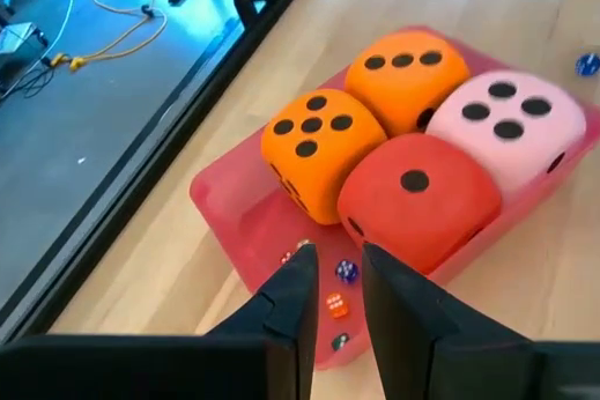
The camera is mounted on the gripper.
[request] Scanning the photo from top to bottom, which of the red die near x=419, y=199 or the pink die near x=509, y=117 would you reach last?
[reply] the red die
[request] Rotate this image 180 degrees: would the red die near x=419, y=199 then appear higher than the pink die near x=509, y=117?
[reply] yes
